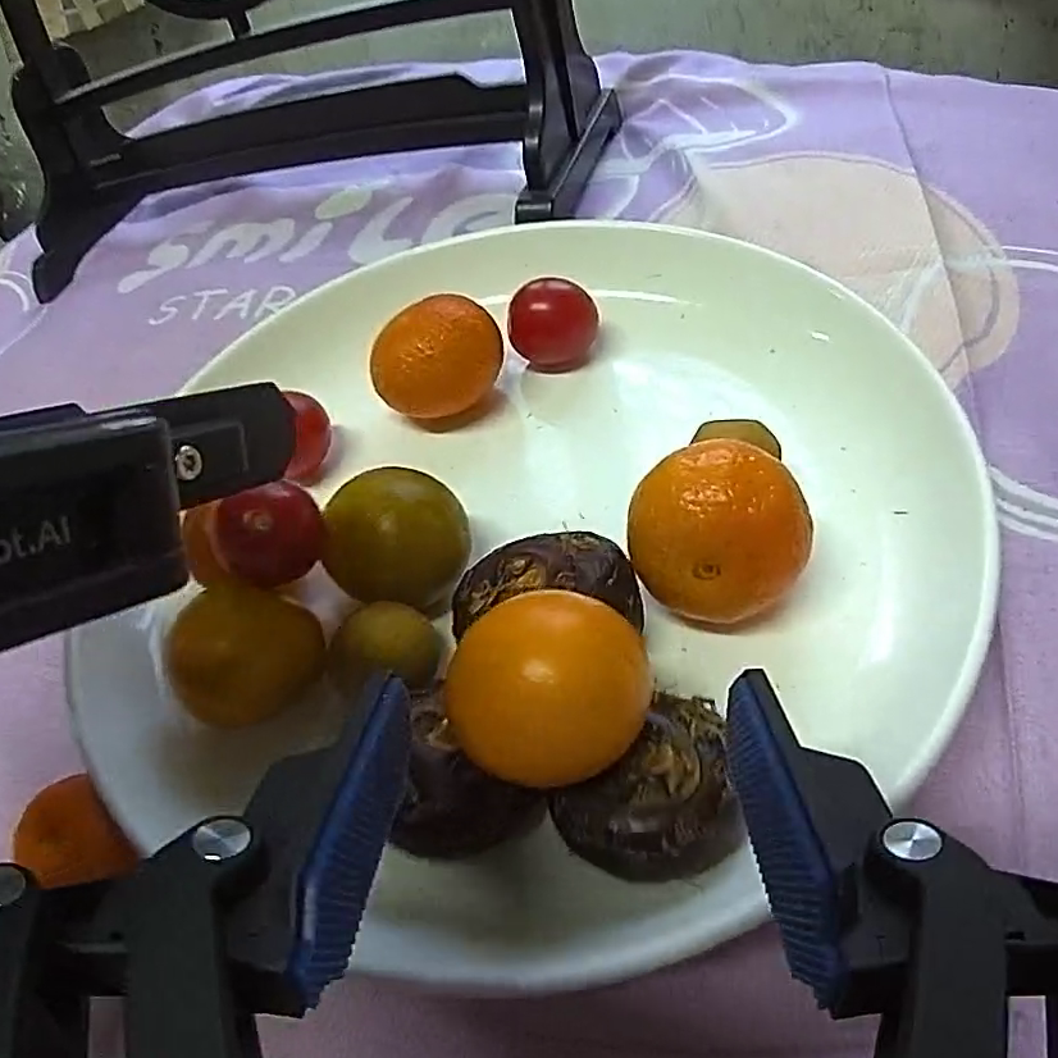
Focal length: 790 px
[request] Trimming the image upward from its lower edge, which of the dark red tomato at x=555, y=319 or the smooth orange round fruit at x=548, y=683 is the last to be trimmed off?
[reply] The dark red tomato
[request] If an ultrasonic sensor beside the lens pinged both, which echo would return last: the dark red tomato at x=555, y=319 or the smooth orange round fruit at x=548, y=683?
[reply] The dark red tomato
